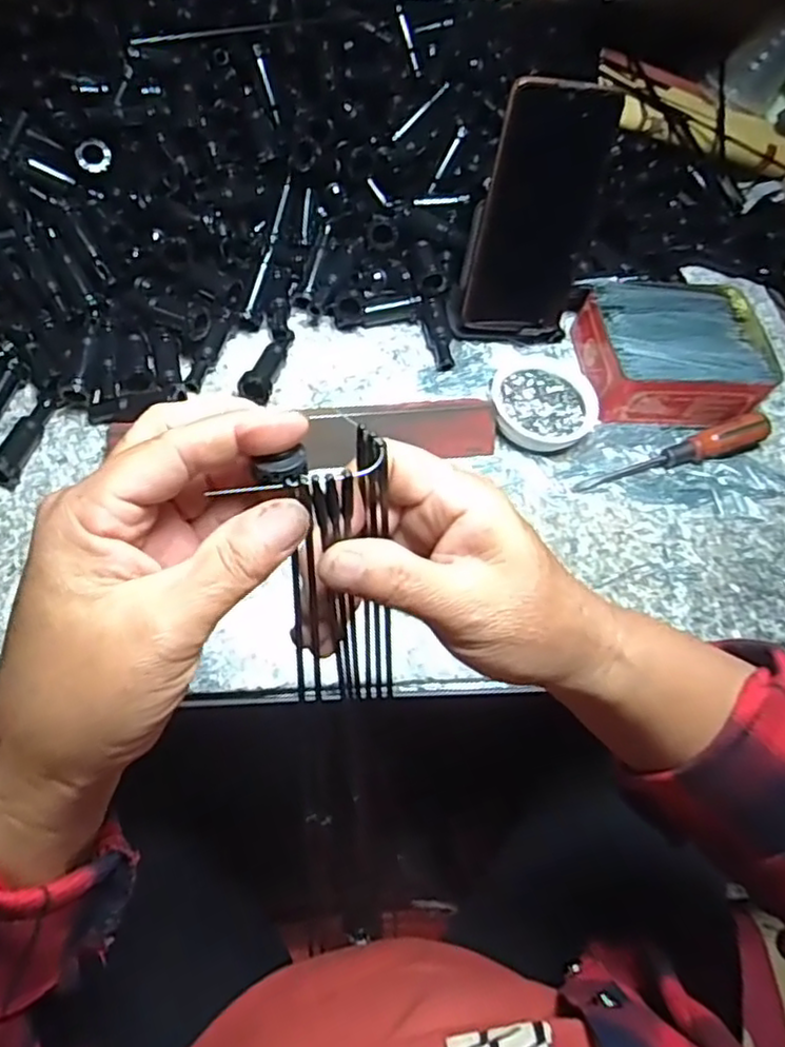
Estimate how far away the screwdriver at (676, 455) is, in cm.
49.2
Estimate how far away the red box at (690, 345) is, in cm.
53.1
